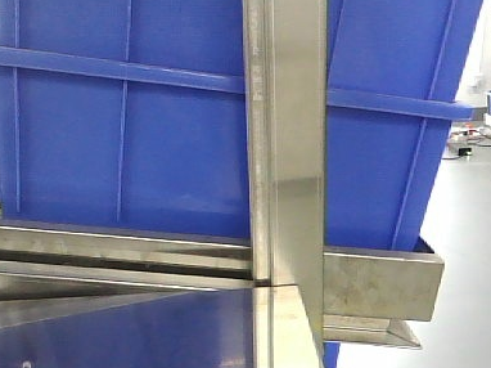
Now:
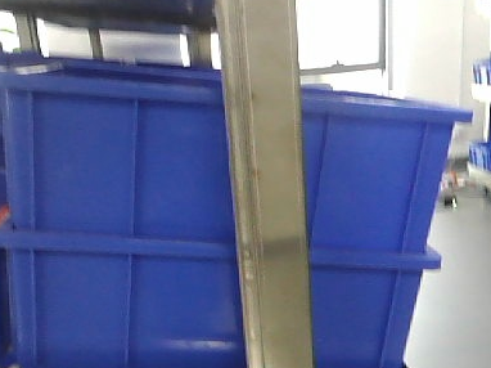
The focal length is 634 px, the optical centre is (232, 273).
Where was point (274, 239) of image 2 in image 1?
[288, 49]
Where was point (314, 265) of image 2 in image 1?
[331, 105]
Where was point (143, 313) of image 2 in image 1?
[138, 157]
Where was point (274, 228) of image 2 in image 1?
[289, 33]
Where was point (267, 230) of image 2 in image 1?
[282, 36]
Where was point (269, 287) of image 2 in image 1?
[280, 111]
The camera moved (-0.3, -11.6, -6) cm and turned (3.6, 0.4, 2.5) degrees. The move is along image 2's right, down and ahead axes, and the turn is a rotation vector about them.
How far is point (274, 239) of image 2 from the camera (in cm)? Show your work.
Match in image 1: (288, 49)
Lens distortion: small
Corrected for the turn = (288, 49) rotated by (-3.6, -0.4, -2.5) degrees = (274, 91)
Parallax in y = 91 - 239 = -148 px
Pixels from centre = 91 - 273 = -182 px
Depth = (focal length * move down - pixels from centre * move ahead) / parallax = (634 * (-11.6) - (-182) * (-6)) / (-148) = (-7354.4 - 1092) / (-148) = -8446.4 / (-148) = 57.1 cm
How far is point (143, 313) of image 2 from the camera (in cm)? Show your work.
Match in image 1: (138, 157)
Lens distortion: small
Corrected for the turn = (138, 157) rotated by (-3.6, -0.4, -2.5) degrees = (130, 202)
Parallax in y = 202 - 313 = -111 px
Pixels from centre = 202 - 273 = -71 px
Depth = (focal length * move down - pixels from centre * move ahead) / parallax = (634 * (-11.6) - (-71) * (-6)) / (-111) = (-7354.4 - 426) / (-111) = -7780.4 / (-111) = 70.1 cm
